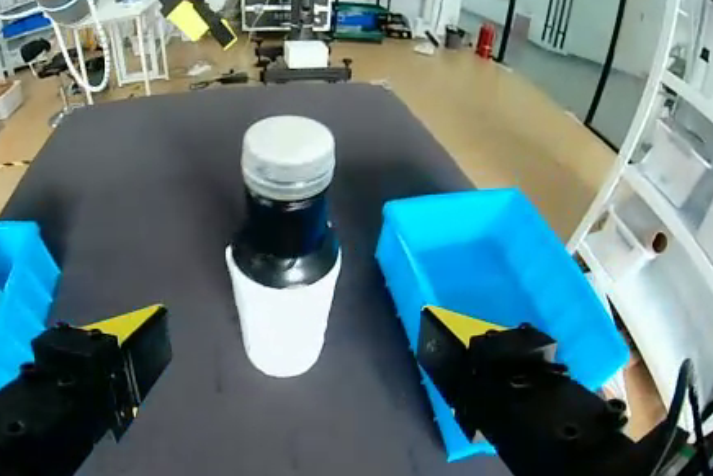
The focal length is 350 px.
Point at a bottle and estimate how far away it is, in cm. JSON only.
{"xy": [283, 257], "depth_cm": 16.5}
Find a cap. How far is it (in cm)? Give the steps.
Position in the image: (286, 151)
Edge pixels: (242, 158), (334, 158)
Apparent size = 334 − 242 = 92 px
Actual size ≈ 3.8 cm
Depth = focal length × actual size / apparent size = 350 × 3.8 / 92 = 14.5 cm
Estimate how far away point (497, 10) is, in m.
3.411
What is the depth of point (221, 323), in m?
0.282
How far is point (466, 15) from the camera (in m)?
4.019
